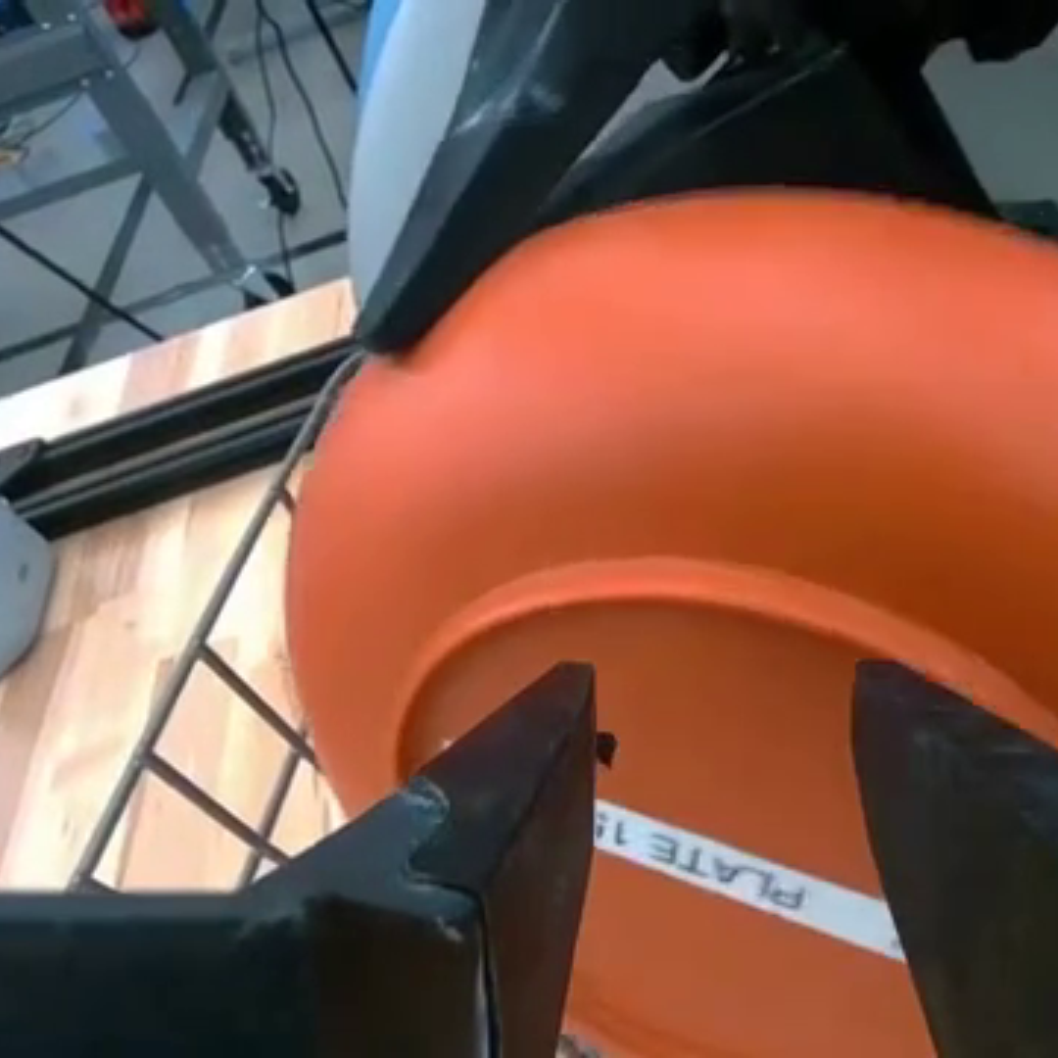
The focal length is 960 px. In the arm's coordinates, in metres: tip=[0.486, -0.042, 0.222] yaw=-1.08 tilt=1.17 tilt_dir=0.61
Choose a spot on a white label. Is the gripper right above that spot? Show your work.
White label: pixel (756, 871)
Spot straight below the gripper: (787, 834)
Gap right in the picture ≈ -0.007 m
Gap up in the picture ≈ 0.002 m
Picture right, in the arm's axes = (cos(yaw), sin(yaw)) = (cos(-1.08), sin(-1.08)) = (0.471, -0.882)
Picture up, in the arm's axes = (-sin(yaw), cos(yaw)) = (0.882, 0.471)
Move = gap right × picture right + gap up × picture up = -0.007 × (0.471, -0.882) + 0.002 × (0.882, 0.471) = (-0.002, 0.007) m
Target = tip + move = (0.486, -0.042) + (-0.002, 0.007) = (0.484, -0.035) m
Distance to move = √((-0.002)² + 0.007²) = 0.007 m
Lined up (within 0.02 m)? 0.007 < 0.02, so yes
